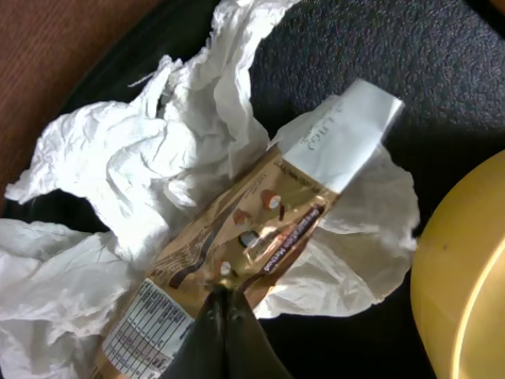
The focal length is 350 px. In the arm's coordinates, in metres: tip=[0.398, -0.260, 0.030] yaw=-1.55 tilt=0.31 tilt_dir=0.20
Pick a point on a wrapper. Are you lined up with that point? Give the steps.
Wrapper: pixel (239, 235)
Where the gripper would land: (233, 264)
Gap right in the image ≈ 0.003 m
Gap up in the image ≈ 0.022 m
Image right, in the arm's axes = (cos(yaw), sin(yaw)) = (cos(-1.55), sin(-1.55)) = (0.021, -1.000)
Image up, in the arm's axes = (-sin(yaw), cos(yaw)) = (1.000, 0.021)
Move = gap right × image right + gap up × image up = 0.003 × (0.021, -1.000) + 0.022 × (1.000, 0.021) = (0.022, -0.003) m
New position = tip + move = (0.398, -0.260) + (0.022, -0.003) = (0.420, -0.263) m
Length of the move = √(0.022² + (-0.003)²) = 0.022 m
Lined up (within 0.02 m)? 0.022 ≥ 0.02, so no
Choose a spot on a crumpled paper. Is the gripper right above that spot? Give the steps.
Crumpled paper: pixel (133, 178)
Where the gripper would land: (233, 264)
Gap right in the image ≈ -0.026 m
Gap up in the image ≈ 0.036 m
Image right, in the arm's axes = (cos(yaw), sin(yaw)) = (cos(-1.55), sin(-1.55)) = (0.021, -1.000)
Image up, in the arm's axes = (-sin(yaw), cos(yaw)) = (1.000, 0.021)
Move = gap right × image right + gap up × image up = -0.026 × (0.021, -1.000) + 0.036 × (1.000, 0.021) = (0.035, 0.027) m
New position = tip + move = (0.398, -0.260) + (0.035, 0.027) = (0.433, -0.233) m
Length of the move = √(0.035² + 0.027²) = 0.044 m
Lined up (within 0.02 m)? 0.044 ≥ 0.02, so no
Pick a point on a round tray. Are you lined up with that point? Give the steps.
Round tray: pixel (484, 102)
Where the gripper would land: (233, 264)
Gap right in the image ≈ 0.084 m
Gap up in the image ≈ 0.059 m
Image right, in the arm's axes = (cos(yaw), sin(yaw)) = (cos(-1.55), sin(-1.55)) = (0.021, -1.000)
Image up, in the arm's axes = (-sin(yaw), cos(yaw)) = (1.000, 0.021)
Move = gap right × image right + gap up × image up = 0.084 × (0.021, -1.000) + 0.059 × (1.000, 0.021) = (0.061, -0.083) m
New position = tip + move = (0.398, -0.260) + (0.061, -0.083) = (0.459, -0.343) m
Length of the move = √(0.061² + (-0.083)²) = 0.103 m
Lined up (within 0.02 m)? 0.103 ≥ 0.02, so no
